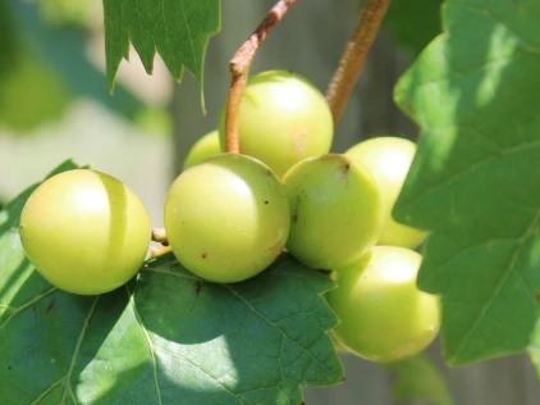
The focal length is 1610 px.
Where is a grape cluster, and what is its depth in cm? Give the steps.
Pixel: (257, 217)
Edge pixels: (27, 201), (422, 232)
Apparent span = √((422 - 27)² + (232 - 201)²) = 396 px
Actual span ≈ 6.9 cm
Distance from the camera = focal length · actual span / apparent span = 1610 · 6.9 / 396 = 28.1 cm
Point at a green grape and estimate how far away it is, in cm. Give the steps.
Pixel: (85, 231)
Edge pixels: (26, 203), (142, 260)
Apparent span = √((142 - 26)² + (260 - 203)²) = 129 px
Actual span ≈ 2.2 cm
Distance from the camera = focal length · actual span / apparent span = 1610 · 2.2 / 129 = 27.5 cm
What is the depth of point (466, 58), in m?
0.256
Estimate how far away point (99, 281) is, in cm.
28.1
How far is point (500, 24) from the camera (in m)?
0.257
